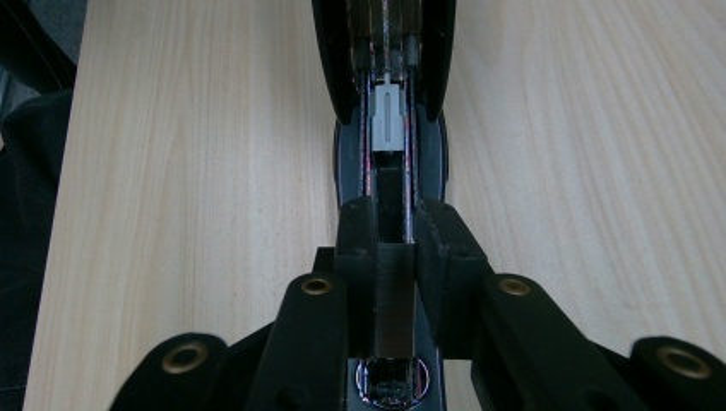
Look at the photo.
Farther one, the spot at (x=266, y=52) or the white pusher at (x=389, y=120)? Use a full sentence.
Of the spot at (x=266, y=52) and the white pusher at (x=389, y=120), the camera is farther from the spot at (x=266, y=52).

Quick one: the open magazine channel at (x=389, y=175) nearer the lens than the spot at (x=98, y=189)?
yes

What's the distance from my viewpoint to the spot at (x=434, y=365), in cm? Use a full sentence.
The distance between the lens and the spot at (x=434, y=365) is 13.4 centimetres.

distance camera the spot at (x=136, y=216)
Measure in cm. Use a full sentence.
The camera sees the spot at (x=136, y=216) at a depth of 19.0 centimetres.

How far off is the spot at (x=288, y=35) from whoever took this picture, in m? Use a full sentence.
The camera is separated from the spot at (x=288, y=35) by 0.212 metres.

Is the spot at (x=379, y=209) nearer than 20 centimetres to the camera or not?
yes

